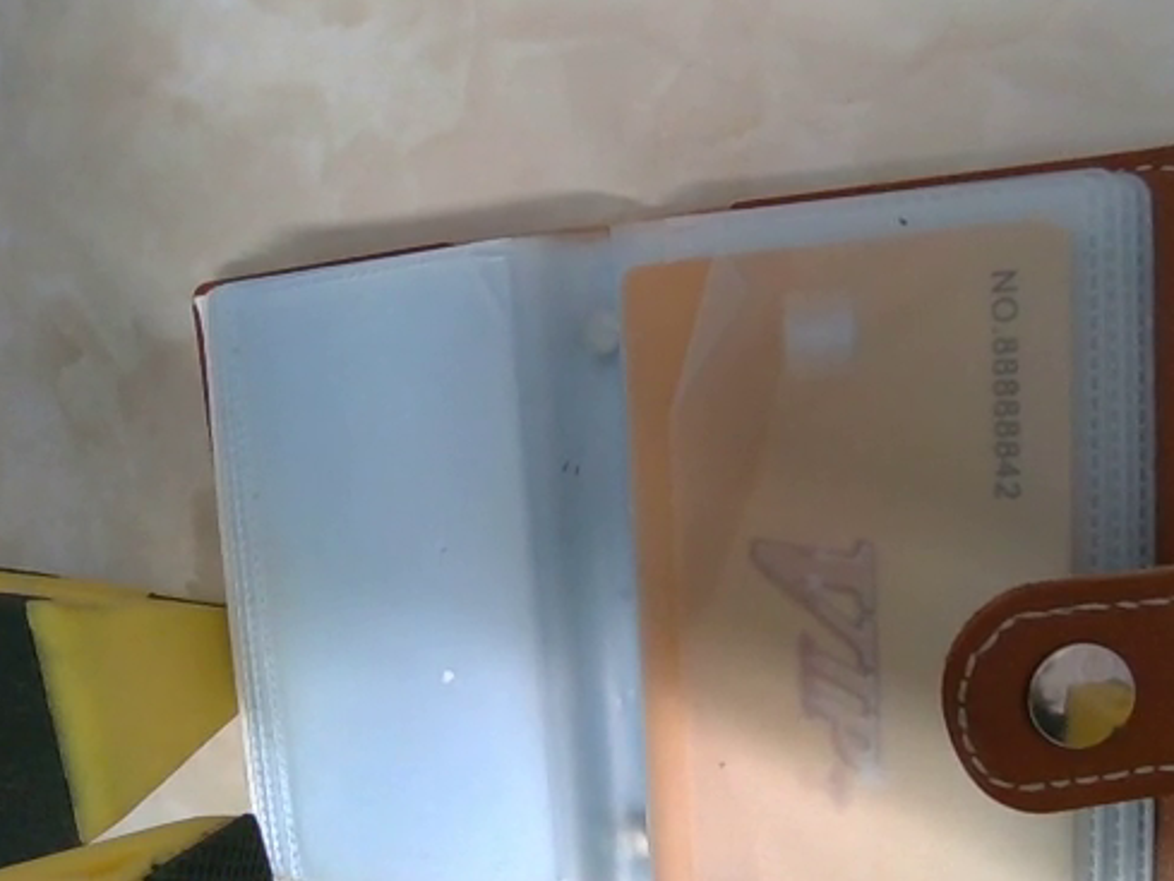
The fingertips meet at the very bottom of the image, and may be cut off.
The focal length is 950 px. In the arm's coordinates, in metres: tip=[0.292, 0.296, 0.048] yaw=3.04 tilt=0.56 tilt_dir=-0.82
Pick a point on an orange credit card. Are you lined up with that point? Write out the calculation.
Orange credit card: pixel (843, 618)
Spot straight below the gripper: (799, 791)
Offset right in the picture ≈ 0.005 m
Offset up in the picture ≈ 0.022 m
Picture right, in the arm's axes = (cos(yaw), sin(yaw)) = (cos(3.04), sin(3.04)) = (-0.995, 0.101)
Picture up, in the arm's axes = (-sin(yaw), cos(yaw)) = (-0.101, -0.995)
Move = offset right × picture right + offset up × picture up = 0.005 × (-0.995, 0.101) + 0.022 × (-0.101, -0.995) = (-0.007, -0.021) m
Goal = tip + move = (0.292, 0.296) + (-0.007, -0.021) = (0.285, 0.275) m
Length of the move = √((-0.007)² + (-0.021)²) = 0.022 m
Lined up (within 0.02 m)? 0.022 ≥ 0.02, so no
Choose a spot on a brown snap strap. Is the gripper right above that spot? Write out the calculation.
Brown snap strap: pixel (1155, 678)
Spot straight below the gripper: (799, 791)
Offset right in the picture ≈ 0.037 m
Offset up in the picture ≈ 0.020 m
Picture right, in the arm's axes = (cos(yaw), sin(yaw)) = (cos(3.04), sin(3.04)) = (-0.995, 0.101)
Picture up, in the arm's axes = (-sin(yaw), cos(yaw)) = (-0.101, -0.995)
Move = offset right × picture right + offset up × picture up = 0.037 × (-0.995, 0.101) + 0.020 × (-0.101, -0.995) = (-0.039, -0.016) m
Goal = tip + move = (0.292, 0.296) + (-0.039, -0.016) = (0.253, 0.280) m
Length of the move = √((-0.039)² + (-0.016)²) = 0.042 m
Lined up (within 0.02 m)? 0.042 ≥ 0.02, so no
